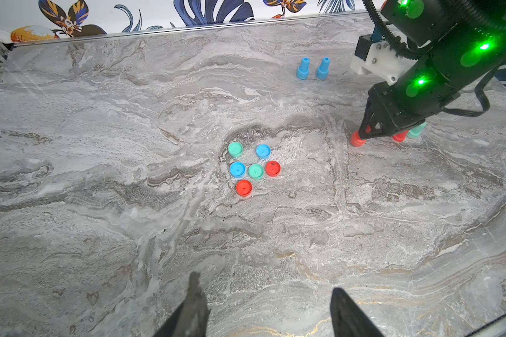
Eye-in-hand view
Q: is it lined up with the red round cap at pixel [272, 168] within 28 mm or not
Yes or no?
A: No
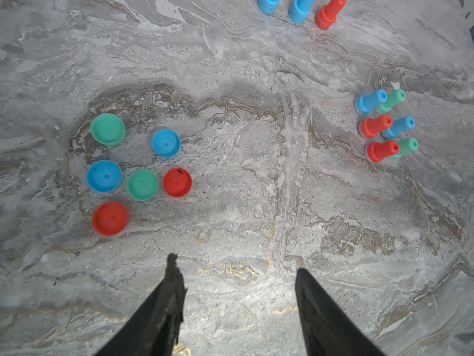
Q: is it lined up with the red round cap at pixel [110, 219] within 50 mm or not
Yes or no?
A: No
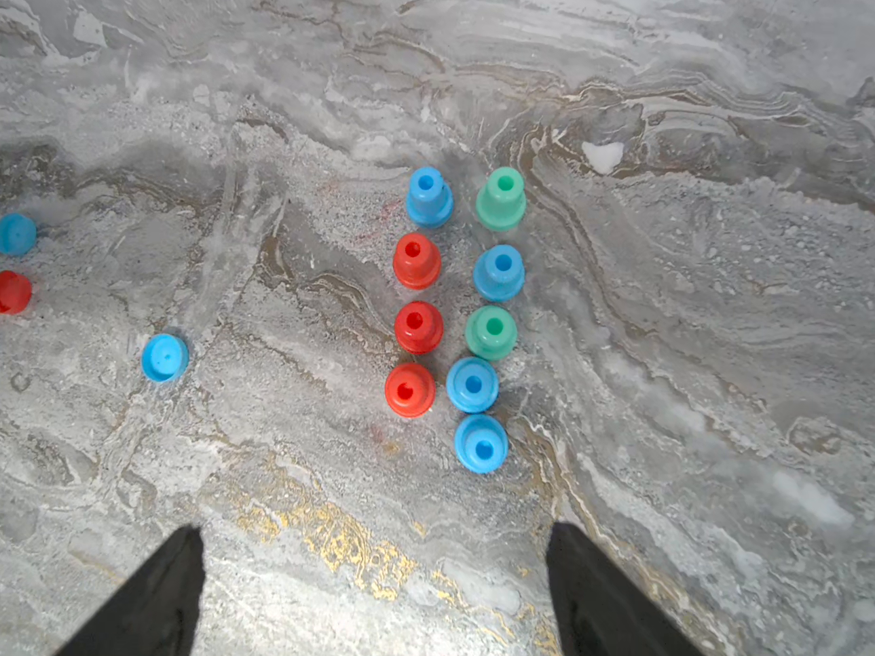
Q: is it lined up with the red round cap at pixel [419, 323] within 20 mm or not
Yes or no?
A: No
